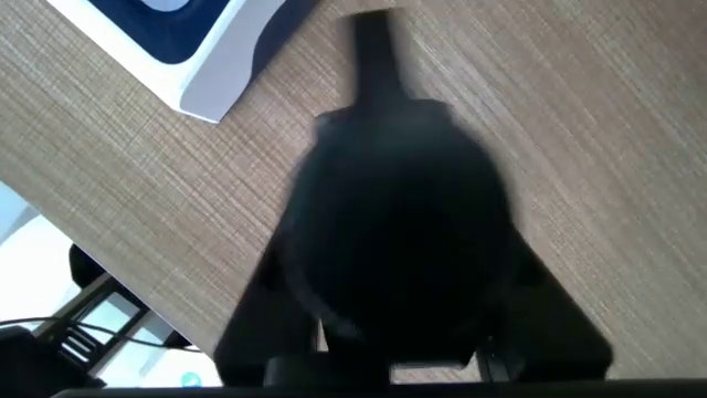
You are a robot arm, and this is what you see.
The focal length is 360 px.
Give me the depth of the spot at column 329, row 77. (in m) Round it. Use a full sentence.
Seen from the camera, the spot at column 329, row 77 lies at a depth of 0.17 m.
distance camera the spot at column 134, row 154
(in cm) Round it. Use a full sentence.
The spot at column 134, row 154 has a depth from the camera of 17 cm.
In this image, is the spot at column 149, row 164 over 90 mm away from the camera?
yes
